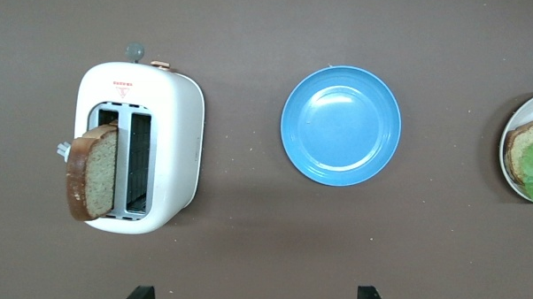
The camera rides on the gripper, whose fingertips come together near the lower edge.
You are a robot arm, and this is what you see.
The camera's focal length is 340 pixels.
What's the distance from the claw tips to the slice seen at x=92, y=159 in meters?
0.298 metres
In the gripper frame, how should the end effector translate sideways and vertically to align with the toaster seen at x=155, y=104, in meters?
left 0.144 metres; up 0.112 metres
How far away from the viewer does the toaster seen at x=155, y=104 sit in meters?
0.425 metres
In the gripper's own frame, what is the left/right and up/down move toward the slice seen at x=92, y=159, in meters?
left 0.197 metres; up 0.048 metres
